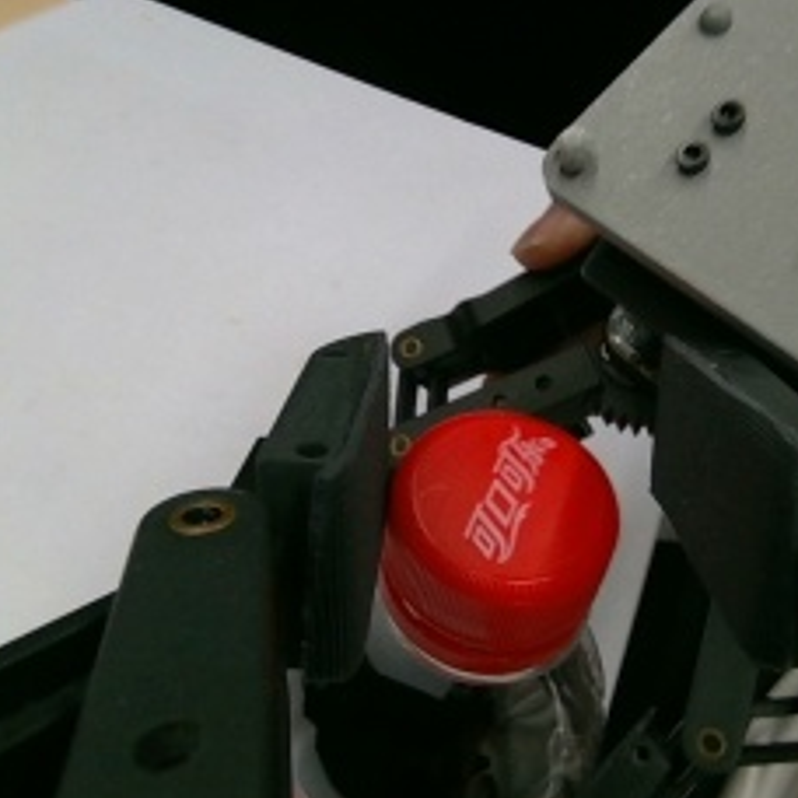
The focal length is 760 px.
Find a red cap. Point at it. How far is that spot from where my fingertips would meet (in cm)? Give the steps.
Where the fingertips would meet: pixel (537, 439), depth ≈ 11.4 cm
Red cap: pixel (495, 540), depth ≈ 9.5 cm
Ahead = object depth - fingertip depth = 9.5 - 11.4 = -1.9 cm
Right of the fingertips ≈ -0.7 cm
Down from the fingertips ≈ 1.1 cm
Straight-line distance = √(ahead² + right² + down²) = √((-1.9)² + (-0.7)² + 1.1²) = 2.3 cm
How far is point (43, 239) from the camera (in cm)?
38.2
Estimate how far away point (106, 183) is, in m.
0.415
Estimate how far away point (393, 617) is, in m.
0.107
